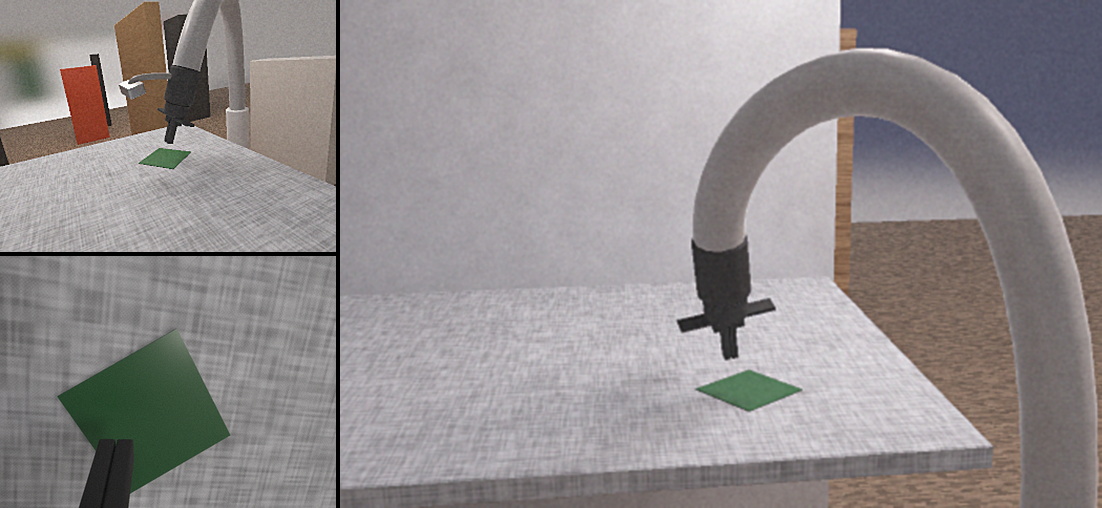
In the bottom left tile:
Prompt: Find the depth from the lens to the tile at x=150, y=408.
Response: Roughly 18.9 centimetres

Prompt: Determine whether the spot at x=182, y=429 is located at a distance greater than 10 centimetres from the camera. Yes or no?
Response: Yes

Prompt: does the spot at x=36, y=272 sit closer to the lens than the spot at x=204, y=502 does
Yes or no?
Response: Yes

